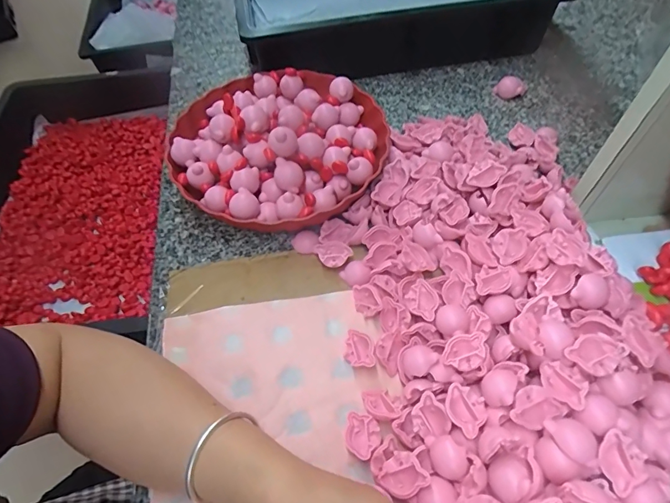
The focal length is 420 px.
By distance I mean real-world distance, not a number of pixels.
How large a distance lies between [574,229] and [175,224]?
15.40 inches

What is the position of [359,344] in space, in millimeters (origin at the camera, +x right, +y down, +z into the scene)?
(21, 80, 362)

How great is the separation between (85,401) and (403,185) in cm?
33.5

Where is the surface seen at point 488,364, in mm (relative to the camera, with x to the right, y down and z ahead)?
(117, 86, 321)

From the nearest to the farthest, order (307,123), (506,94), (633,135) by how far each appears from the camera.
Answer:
1. (633,135)
2. (307,123)
3. (506,94)

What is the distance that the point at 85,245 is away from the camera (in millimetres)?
709

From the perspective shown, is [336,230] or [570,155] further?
[570,155]

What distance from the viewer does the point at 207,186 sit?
1.416ft

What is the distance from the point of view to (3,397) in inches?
9.85

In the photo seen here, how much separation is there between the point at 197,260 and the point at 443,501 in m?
0.31

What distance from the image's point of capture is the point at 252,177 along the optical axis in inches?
16.61

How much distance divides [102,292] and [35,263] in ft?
0.44

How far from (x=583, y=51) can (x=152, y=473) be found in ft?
2.42

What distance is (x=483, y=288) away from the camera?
358mm

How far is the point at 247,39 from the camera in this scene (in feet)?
1.59

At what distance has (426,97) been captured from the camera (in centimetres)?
56.5

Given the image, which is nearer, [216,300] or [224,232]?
[216,300]

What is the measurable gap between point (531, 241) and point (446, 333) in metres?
0.11

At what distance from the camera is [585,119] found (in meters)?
0.54

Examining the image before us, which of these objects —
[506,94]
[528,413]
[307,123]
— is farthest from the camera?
[506,94]

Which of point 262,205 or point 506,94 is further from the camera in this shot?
point 506,94

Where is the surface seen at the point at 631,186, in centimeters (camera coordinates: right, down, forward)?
(27.0, -5.9, 38.4)

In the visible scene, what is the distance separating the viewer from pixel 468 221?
0.41 meters
